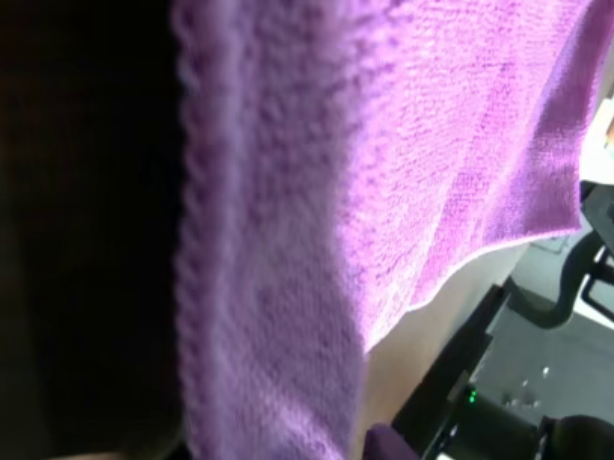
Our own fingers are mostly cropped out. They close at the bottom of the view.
(1) How much up or down, in gripper terms, separates the jaws' aim from the soft lilac cloth @ [385, 115]?
(1) up 5.9 cm
(2) down 5.9 cm
Solution: (1)
(2) With 1 cm more along my pointing direction, would I still be short of the soft lilac cloth @ [385, 115]?
(1) No
(2) Yes
Solution: (2)
(3) The gripper must shift which way to line up with the soft lilac cloth @ [385, 115], left or right?
(1) right
(2) left
Solution: (1)
